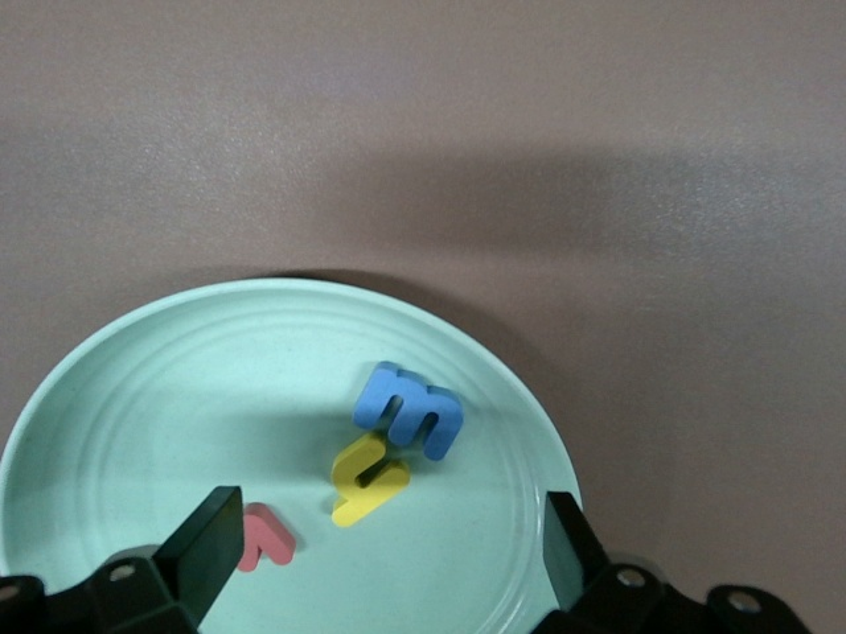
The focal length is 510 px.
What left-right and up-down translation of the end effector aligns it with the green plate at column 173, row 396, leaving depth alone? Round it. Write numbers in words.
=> eight centimetres left, three centimetres up
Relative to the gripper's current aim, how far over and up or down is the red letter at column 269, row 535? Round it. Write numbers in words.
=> five centimetres left, two centimetres down
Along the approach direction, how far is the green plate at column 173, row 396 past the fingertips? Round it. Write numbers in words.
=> two centimetres
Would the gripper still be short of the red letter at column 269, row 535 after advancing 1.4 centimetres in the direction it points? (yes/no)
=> yes
